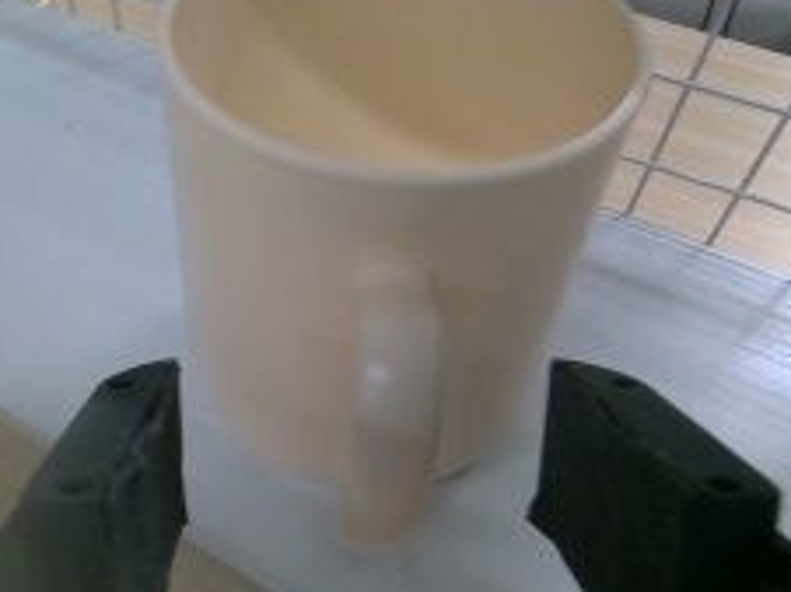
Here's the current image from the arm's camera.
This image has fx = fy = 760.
If the handle were picked up and set down right beside the cream mug, would it have moved mostly away from the camera or toward the camera? away from the camera
If both were identical tools, which would look smaller to this wrist camera, the cream mug or the handle? the cream mug
